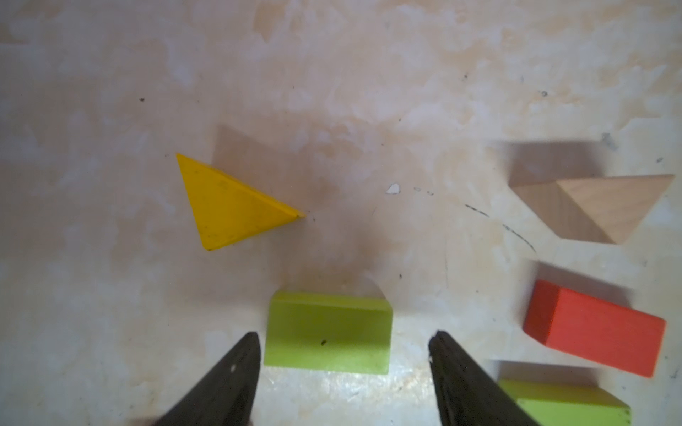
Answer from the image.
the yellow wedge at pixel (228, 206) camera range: 10 centimeters
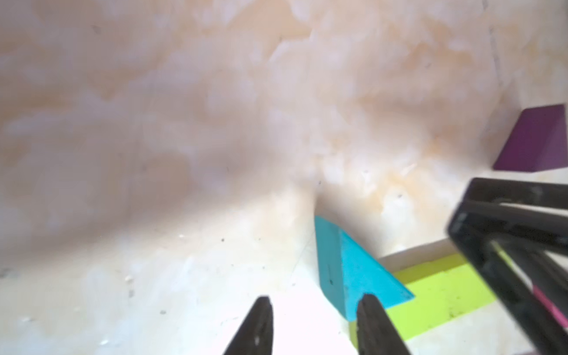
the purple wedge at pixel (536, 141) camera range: 18 centimeters
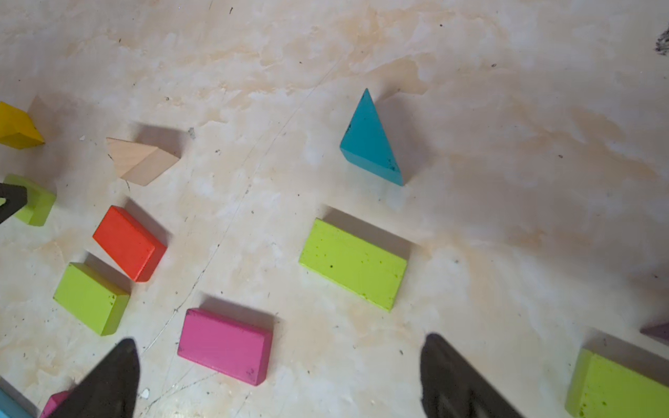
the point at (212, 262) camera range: 26 centimeters
